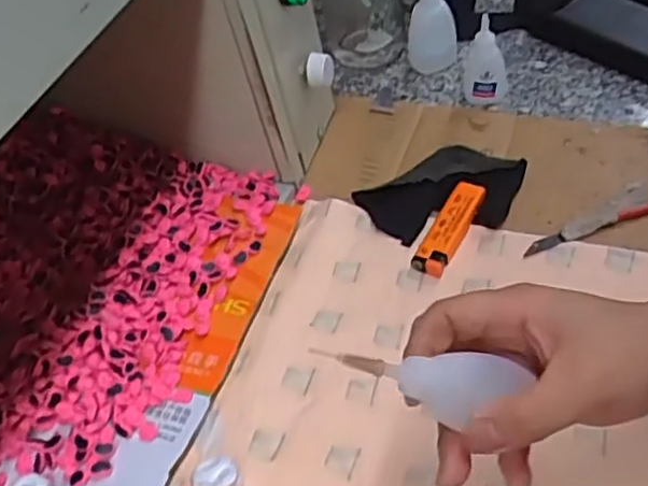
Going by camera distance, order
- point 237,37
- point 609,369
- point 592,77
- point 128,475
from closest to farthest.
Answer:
point 609,369, point 128,475, point 237,37, point 592,77

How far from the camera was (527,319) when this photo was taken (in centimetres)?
28.9

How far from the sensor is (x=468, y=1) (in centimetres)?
68.2

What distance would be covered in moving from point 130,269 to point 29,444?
0.126 meters

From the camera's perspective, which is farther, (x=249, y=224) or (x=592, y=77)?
(x=592, y=77)

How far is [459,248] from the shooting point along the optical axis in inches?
18.88

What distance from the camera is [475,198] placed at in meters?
0.499

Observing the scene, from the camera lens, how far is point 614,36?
573 millimetres

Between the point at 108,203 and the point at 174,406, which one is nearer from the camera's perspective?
the point at 174,406

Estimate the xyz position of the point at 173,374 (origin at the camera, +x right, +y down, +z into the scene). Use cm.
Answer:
(-9.0, 8.0, 44.1)

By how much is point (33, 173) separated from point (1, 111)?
256mm

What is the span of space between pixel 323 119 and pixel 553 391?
0.368 metres

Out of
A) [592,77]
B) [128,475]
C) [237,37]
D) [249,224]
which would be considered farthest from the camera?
[592,77]

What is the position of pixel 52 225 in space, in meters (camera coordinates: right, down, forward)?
(-0.192, -0.013, 0.525)

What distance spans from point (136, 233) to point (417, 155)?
217mm

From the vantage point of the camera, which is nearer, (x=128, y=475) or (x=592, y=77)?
(x=128, y=475)

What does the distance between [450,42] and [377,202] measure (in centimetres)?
19.3

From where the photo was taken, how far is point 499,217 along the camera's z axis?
498 mm

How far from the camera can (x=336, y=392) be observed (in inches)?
17.01

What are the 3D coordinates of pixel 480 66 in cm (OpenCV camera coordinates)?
(12.7, -14.4, 56.8)

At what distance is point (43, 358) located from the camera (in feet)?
1.509

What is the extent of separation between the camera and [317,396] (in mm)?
432

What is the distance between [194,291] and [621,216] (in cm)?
29.5
